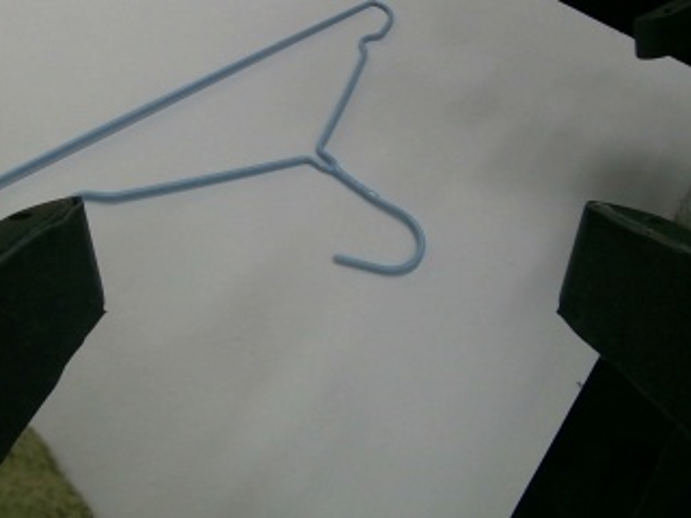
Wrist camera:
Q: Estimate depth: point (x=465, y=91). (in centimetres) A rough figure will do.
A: 39 centimetres from the camera.
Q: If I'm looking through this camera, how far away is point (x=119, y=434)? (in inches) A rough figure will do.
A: Roughly 8 inches from the viewpoint.
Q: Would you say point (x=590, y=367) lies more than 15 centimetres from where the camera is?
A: Yes
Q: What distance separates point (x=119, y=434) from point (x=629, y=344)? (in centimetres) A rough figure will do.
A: Roughly 19 centimetres.
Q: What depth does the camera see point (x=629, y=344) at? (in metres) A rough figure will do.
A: 0.08 metres.
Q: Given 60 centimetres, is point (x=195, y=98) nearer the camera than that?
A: Yes
